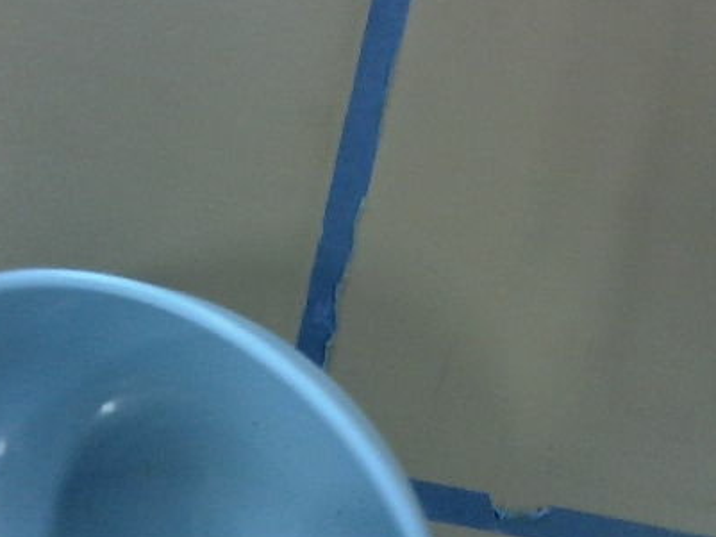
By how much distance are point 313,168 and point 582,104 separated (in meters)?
0.07

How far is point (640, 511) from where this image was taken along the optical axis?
22.0cm

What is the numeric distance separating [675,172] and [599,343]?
0.05 metres

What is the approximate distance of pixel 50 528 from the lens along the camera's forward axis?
0.631 feet

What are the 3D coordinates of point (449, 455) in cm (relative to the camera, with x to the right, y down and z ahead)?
(2.4, 4.9, 21.5)

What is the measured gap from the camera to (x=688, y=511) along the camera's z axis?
222 millimetres

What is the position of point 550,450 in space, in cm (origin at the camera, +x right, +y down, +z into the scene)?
(5.1, 4.8, 21.8)

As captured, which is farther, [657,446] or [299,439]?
[657,446]

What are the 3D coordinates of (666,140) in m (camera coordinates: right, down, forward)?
(0.082, -0.034, 0.222)

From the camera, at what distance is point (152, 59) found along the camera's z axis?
20.9 cm

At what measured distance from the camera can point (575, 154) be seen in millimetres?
220

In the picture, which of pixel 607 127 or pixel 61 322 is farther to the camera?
pixel 607 127

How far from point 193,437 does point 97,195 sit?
6.5 cm

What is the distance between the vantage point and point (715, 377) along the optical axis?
22.3cm

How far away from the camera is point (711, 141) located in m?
0.22

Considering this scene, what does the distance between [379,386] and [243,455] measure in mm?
40

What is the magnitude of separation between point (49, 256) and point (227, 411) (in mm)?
61

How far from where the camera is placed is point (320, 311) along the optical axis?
8.36 inches

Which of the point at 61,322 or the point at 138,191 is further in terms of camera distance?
the point at 138,191

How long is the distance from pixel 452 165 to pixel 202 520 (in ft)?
0.36

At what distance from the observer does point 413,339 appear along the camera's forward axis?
215mm
